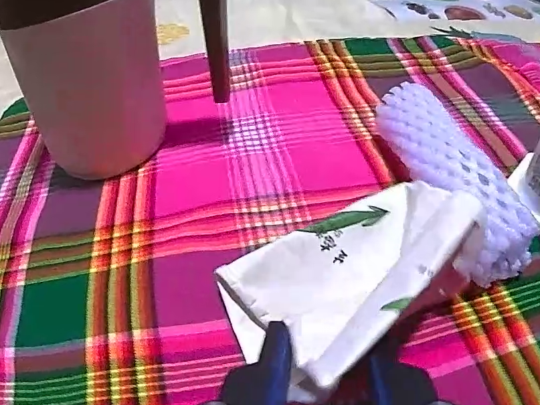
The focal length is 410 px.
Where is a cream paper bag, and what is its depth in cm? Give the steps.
Pixel: (340, 278)
Opposite edges: (241, 347), (480, 227)
Apparent size = sqrt((480 - 241)**2 + (347 - 227)**2) = 267 px
Real size ~ 8.8 cm
Depth = focal length * real size / apparent size = 410 * 8.8 / 267 = 13.5 cm
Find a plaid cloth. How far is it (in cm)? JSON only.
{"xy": [72, 312], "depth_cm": 14.1}
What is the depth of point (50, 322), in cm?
13.6
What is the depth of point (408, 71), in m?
0.28
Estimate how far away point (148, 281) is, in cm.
15.5
